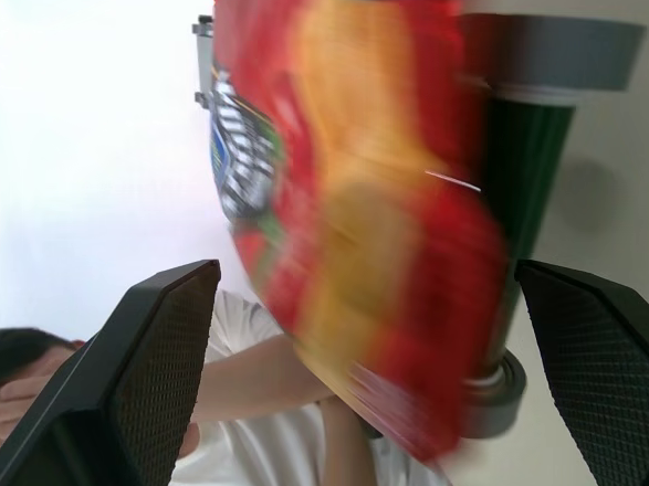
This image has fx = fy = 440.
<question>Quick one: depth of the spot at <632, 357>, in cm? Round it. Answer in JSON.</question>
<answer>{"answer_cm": 7}</answer>
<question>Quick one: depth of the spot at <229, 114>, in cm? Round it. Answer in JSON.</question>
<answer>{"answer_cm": 15}</answer>
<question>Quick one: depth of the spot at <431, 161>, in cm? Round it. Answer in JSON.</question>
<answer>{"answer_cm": 8}</answer>
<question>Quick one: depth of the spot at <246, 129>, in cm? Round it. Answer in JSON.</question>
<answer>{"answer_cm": 14}</answer>
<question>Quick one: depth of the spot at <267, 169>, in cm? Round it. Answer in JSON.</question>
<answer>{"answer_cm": 14}</answer>
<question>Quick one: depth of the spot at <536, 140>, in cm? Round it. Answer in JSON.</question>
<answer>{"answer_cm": 9}</answer>
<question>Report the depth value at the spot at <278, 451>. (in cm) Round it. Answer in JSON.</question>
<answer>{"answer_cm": 67}</answer>
